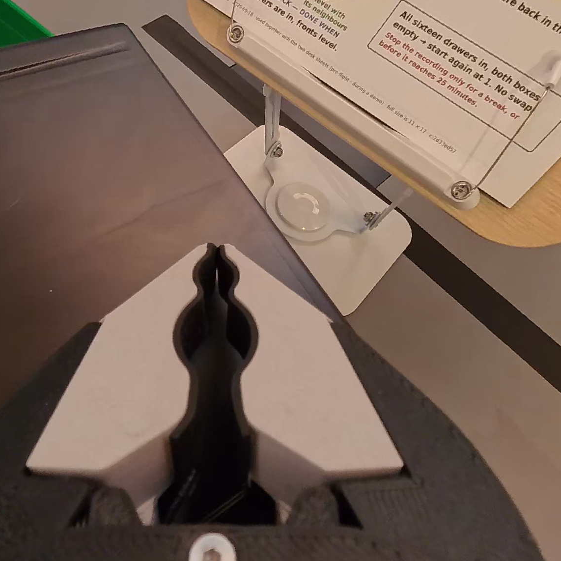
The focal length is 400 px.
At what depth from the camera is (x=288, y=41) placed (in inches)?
11.55

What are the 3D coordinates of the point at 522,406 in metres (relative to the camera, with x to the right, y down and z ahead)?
(0.228, 0.124, 0.430)

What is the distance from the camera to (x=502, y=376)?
1.440ft

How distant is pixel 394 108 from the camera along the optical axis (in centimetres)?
28.8

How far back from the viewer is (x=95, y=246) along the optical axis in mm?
144

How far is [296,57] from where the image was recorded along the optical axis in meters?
0.294

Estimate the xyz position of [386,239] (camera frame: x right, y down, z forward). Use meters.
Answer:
(0.111, -0.046, 0.470)

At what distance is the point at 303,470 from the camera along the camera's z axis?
66mm

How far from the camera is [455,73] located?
281 mm

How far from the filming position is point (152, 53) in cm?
50.7

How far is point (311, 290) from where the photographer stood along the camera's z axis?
16.1cm

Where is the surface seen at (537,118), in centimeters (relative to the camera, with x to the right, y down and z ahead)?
(15.3, -10.0, 27.7)
